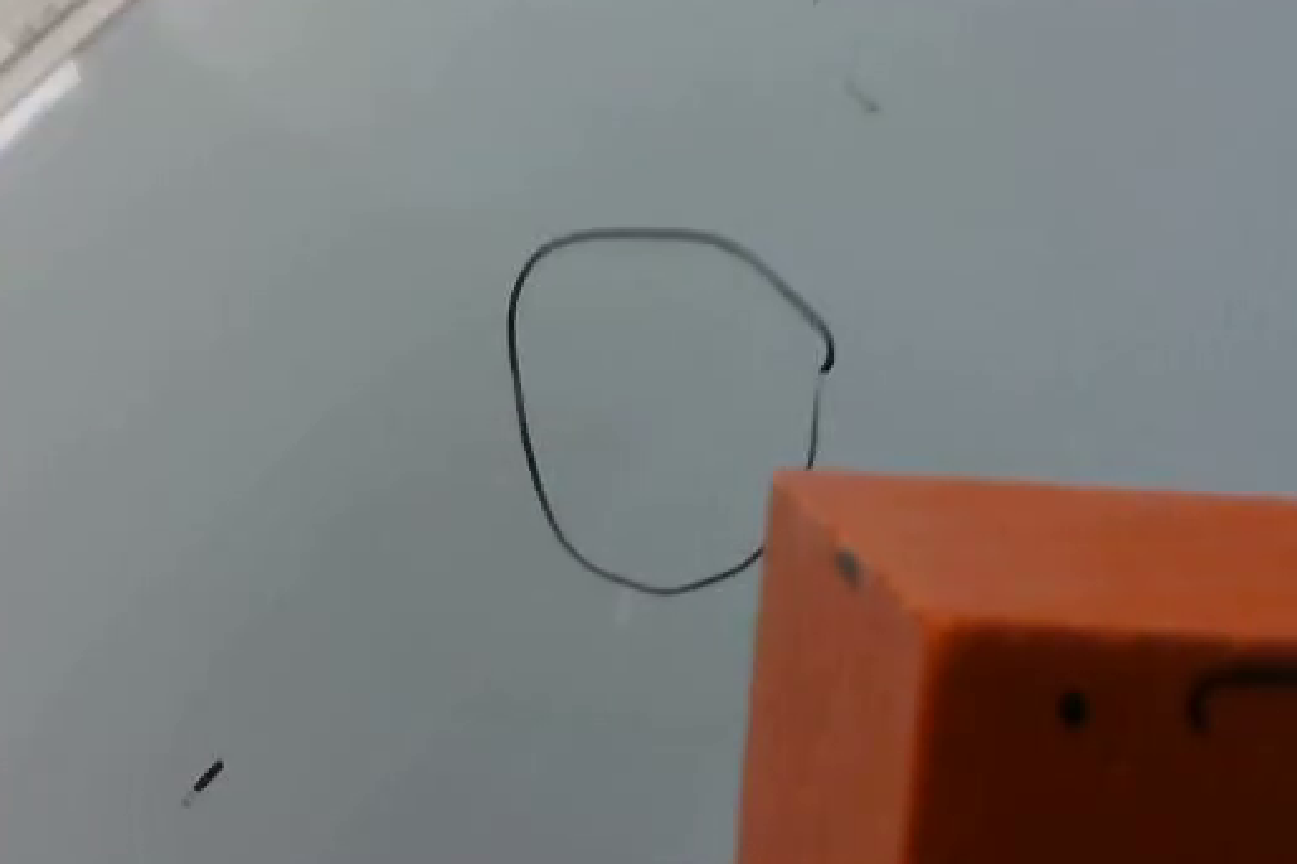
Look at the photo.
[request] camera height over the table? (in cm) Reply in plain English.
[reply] The camera is 38.0 centimetres above the table.
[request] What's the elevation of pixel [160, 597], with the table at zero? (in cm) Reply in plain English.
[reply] Pixel [160, 597] is 0.0 centimetres above the table.
